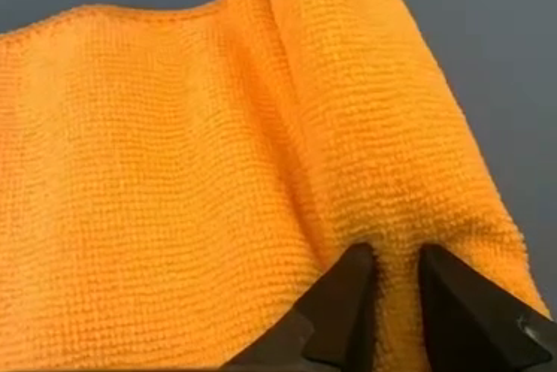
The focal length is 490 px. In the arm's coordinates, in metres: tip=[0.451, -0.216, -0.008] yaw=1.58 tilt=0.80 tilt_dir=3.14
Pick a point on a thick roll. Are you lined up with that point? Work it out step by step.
Thick roll: pixel (362, 94)
Going straight down, the gripper lands at: (395, 272)
Error right in the image ≈ -0.007 m
Error up in the image ≈ 0.043 m
Image right, in the arm's axes = (cos(yaw), sin(yaw)) = (cos(1.58), sin(1.58)) = (-0.009, 1.000)
Image up, in the arm's axes = (-sin(yaw), cos(yaw)) = (-1.000, -0.009)
Move = error right · image right + error up · image up = -0.007 · (-0.009, 1.000) + 0.043 · (-1.000, -0.009) = (-0.043, -0.007) m
Target = tip + move = (0.451, -0.216) + (-0.043, -0.007) = (0.408, -0.223) m
Length of the move = √((-0.043)² + (-0.007)²) = 0.044 m
Lined up (within 0.02 m)? 0.044 ≥ 0.02, so no
